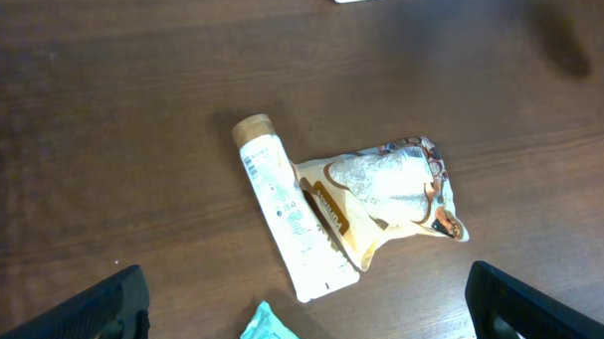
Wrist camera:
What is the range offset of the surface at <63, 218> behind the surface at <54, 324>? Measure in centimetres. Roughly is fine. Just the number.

30

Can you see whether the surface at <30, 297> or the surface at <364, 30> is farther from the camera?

surface at <364, 30>

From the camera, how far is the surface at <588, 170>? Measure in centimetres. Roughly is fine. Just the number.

46

